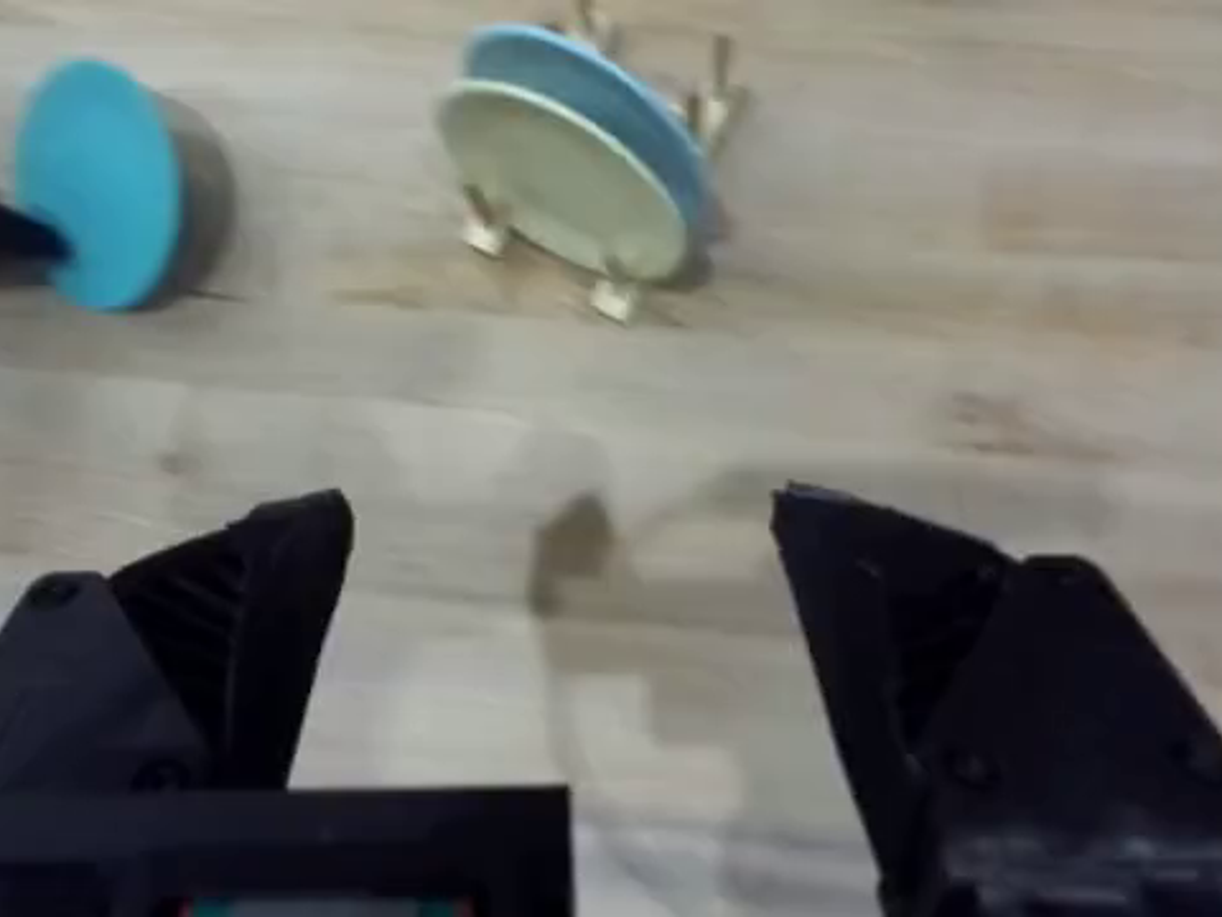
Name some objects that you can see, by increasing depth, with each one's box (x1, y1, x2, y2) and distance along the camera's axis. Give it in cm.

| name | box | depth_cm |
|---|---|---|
| blue plate | [466, 23, 713, 239] | 34.0 |
| beige plate | [438, 79, 687, 280] | 37.5 |
| blue plate | [15, 61, 183, 311] | 44.6 |

